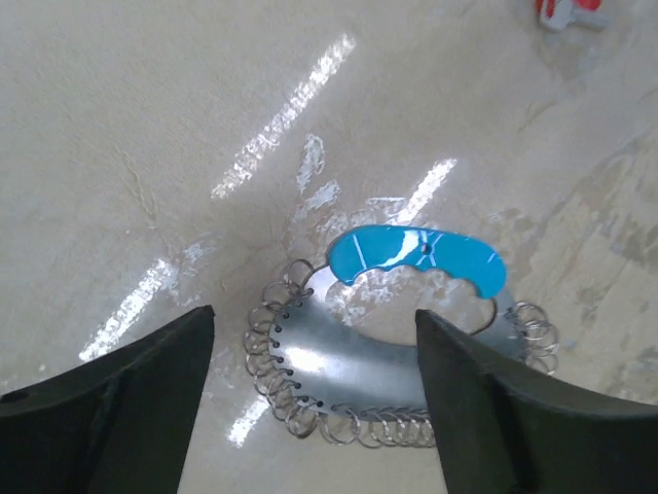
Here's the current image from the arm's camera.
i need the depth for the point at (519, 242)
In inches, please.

10.4

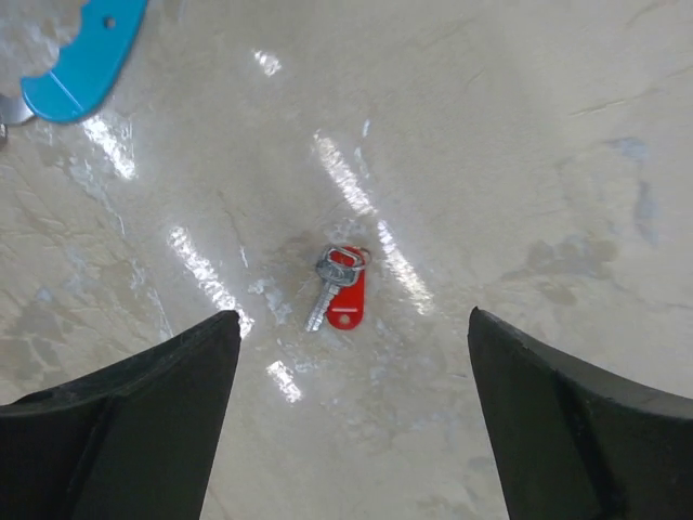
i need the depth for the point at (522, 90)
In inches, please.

9.5

